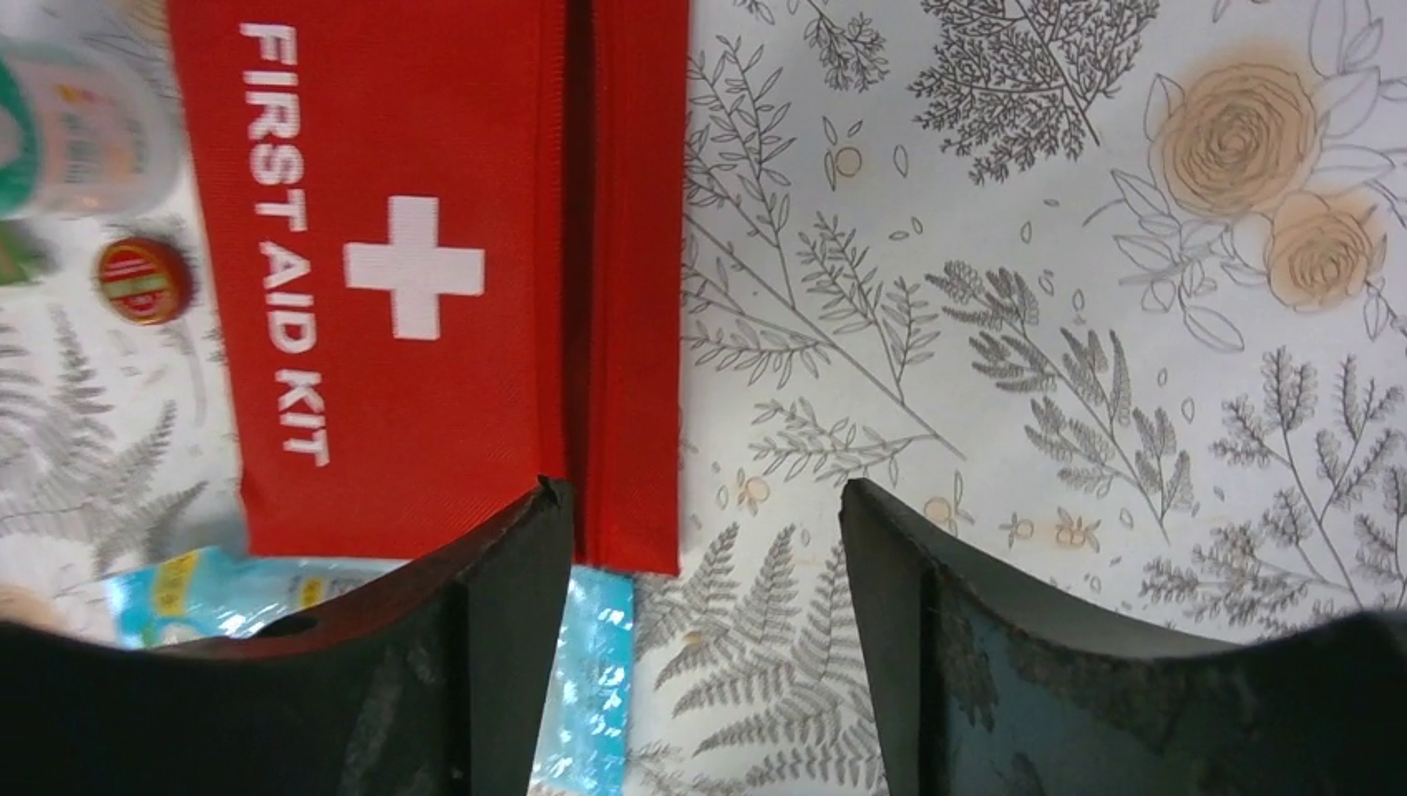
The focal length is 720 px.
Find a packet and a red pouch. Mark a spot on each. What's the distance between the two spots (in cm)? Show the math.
Packet: pixel (213, 592), depth ≈ 22.9 cm
Red pouch: pixel (452, 349), depth ≈ 18.9 cm
Gap across the image ≈ 11.9 cm
Depth gap = 22.9 − 18.9 = 4.0 cm
Straight-line distance = √(gap across the image² + depth gap²) = √(11.9² + 4.0²) = 12.6 cm
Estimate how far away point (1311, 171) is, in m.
0.187
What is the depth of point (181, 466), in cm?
23.6
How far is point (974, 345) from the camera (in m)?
0.206
